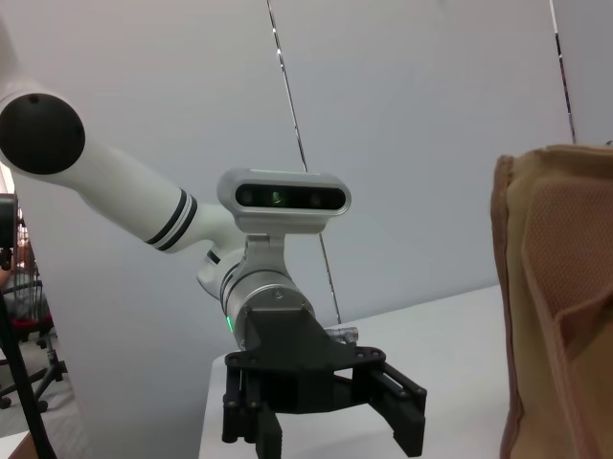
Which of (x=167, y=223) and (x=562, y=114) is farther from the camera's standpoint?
(x=562, y=114)

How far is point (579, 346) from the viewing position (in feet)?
0.913

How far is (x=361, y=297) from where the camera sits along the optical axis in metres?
0.839

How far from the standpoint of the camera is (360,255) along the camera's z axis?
832mm

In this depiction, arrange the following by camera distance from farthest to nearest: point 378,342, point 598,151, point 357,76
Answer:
point 357,76 → point 378,342 → point 598,151

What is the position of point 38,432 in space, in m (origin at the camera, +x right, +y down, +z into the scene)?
(-0.506, 0.374, 1.082)

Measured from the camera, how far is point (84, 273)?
793mm

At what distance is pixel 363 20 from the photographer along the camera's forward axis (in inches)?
31.37

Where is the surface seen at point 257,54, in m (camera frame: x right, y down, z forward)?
(-0.075, -0.238, 0.787)

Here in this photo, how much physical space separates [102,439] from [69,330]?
162mm

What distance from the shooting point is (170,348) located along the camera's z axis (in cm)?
81.6

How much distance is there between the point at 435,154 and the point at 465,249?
0.146 metres

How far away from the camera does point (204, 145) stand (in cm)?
79.2

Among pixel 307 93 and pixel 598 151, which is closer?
pixel 598 151

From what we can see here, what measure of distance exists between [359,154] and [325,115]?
0.239 ft

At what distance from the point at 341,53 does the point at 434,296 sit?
37.2 cm

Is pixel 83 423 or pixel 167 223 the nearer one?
pixel 167 223

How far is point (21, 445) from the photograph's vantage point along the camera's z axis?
1.012 metres

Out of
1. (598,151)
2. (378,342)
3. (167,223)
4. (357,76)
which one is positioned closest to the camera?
(598,151)

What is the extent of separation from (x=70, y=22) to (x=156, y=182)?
383mm

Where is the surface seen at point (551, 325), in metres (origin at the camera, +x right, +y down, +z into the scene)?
(0.111, 0.044, 0.272)

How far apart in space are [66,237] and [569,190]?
26.84 inches

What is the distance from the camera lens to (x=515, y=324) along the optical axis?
28.7cm
